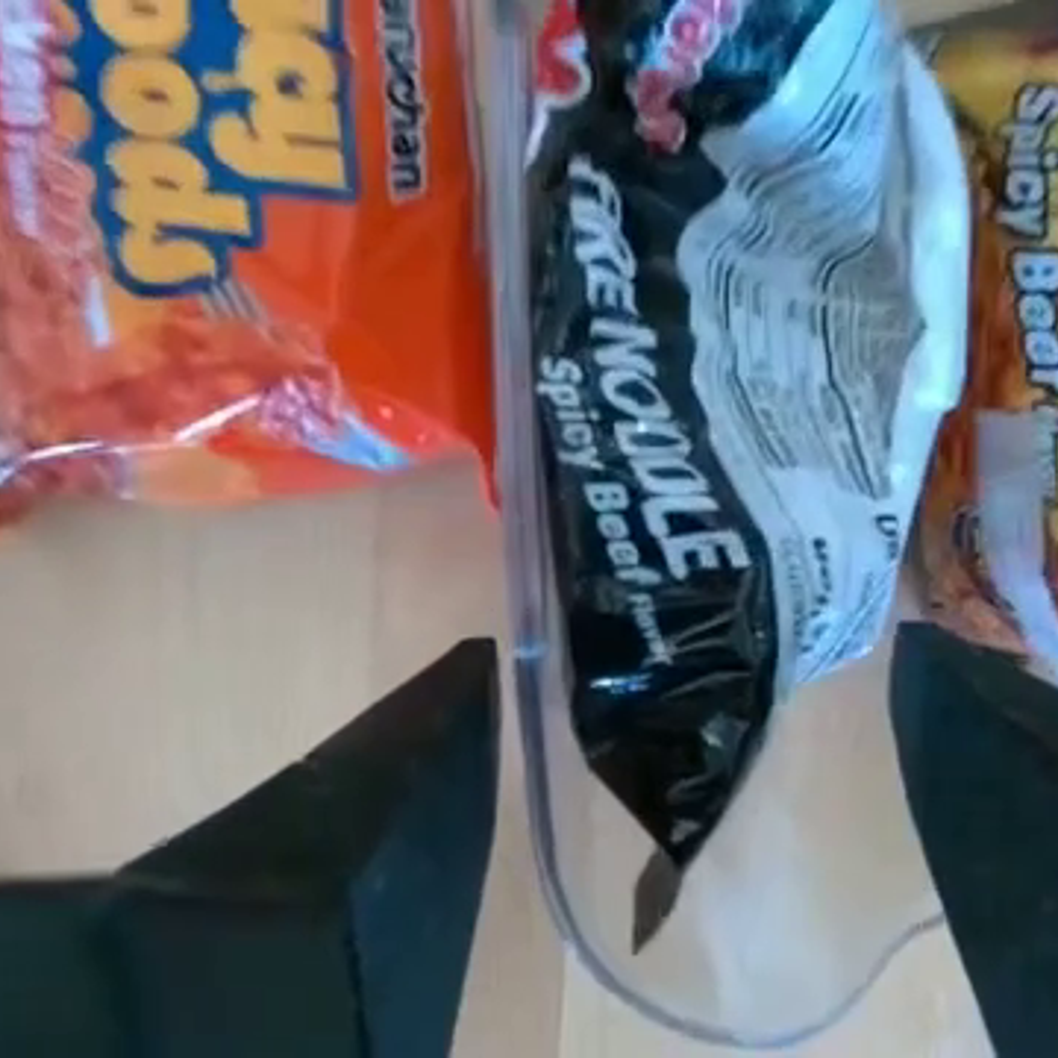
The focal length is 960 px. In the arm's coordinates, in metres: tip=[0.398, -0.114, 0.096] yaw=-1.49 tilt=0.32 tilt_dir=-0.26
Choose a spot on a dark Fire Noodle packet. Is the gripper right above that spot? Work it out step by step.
Dark Fire Noodle packet: pixel (724, 474)
Spot straight below the gripper: (649, 655)
Offset right in the picture ≈ 0.011 m
Offset up in the picture ≈ 0.025 m
Picture right, in the arm's axes = (cos(yaw), sin(yaw)) = (cos(-1.49), sin(-1.49)) = (0.081, -0.997)
Picture up, in the arm's axes = (-sin(yaw), cos(yaw)) = (0.997, 0.081)
Move = offset right * picture right + offset up * picture up = 0.011 * (0.081, -0.997) + 0.025 * (0.997, 0.081) = (0.026, -0.009) m
Goal = tip + move = (0.398, -0.114) + (0.026, -0.009) = (0.424, -0.123) m
Length of the move = sqrt(0.026^2 + (-0.009)^2) = 0.028 m
Lined up (within 0.02 m)? 0.028 >= 0.02, so no
